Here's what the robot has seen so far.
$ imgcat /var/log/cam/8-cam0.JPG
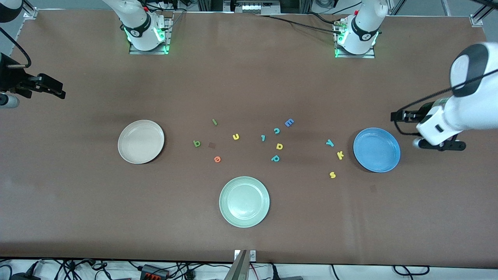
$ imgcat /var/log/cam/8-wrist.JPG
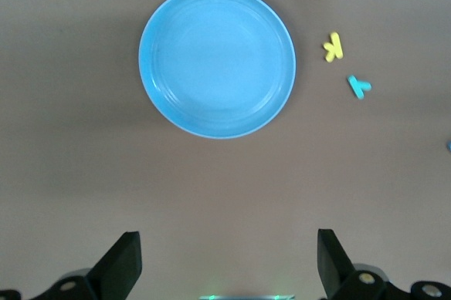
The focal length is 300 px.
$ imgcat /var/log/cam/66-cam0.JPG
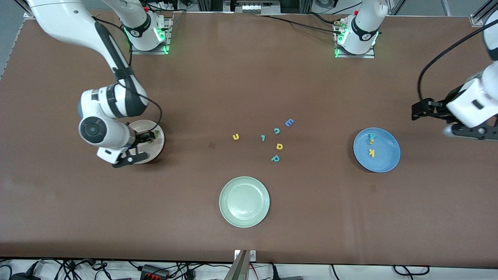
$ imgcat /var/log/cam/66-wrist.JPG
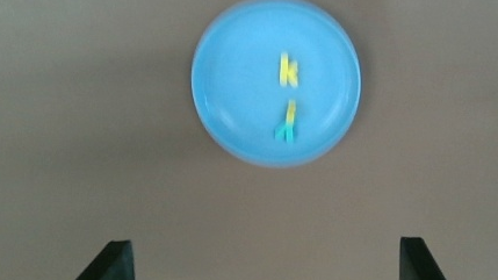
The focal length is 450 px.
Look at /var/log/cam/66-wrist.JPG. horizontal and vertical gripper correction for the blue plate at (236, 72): Left: 64 mm, then up: 34 mm
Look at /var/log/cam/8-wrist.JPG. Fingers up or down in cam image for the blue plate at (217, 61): Up
